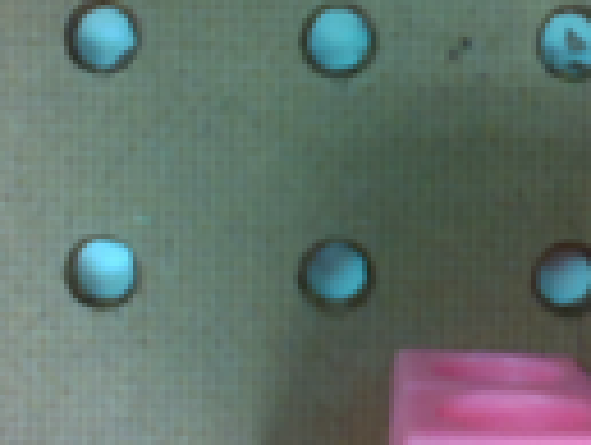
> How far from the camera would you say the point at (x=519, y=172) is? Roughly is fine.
The distance from the camera to the point at (x=519, y=172) is 0.14 meters.
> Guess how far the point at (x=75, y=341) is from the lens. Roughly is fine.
The image puts the point at (x=75, y=341) at a depth of 0.15 meters.
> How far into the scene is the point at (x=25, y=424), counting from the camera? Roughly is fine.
Along the camera's viewing axis, the point at (x=25, y=424) is 0.15 meters out.
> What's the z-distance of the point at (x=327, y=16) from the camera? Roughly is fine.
The point at (x=327, y=16) appears at a camera distance of 0.14 meters.
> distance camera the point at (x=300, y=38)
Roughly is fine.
The distance from the camera to the point at (x=300, y=38) is 0.14 meters.
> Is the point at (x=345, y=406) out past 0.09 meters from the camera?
yep
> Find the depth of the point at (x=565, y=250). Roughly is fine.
The camera sees the point at (x=565, y=250) at a depth of 0.14 meters.
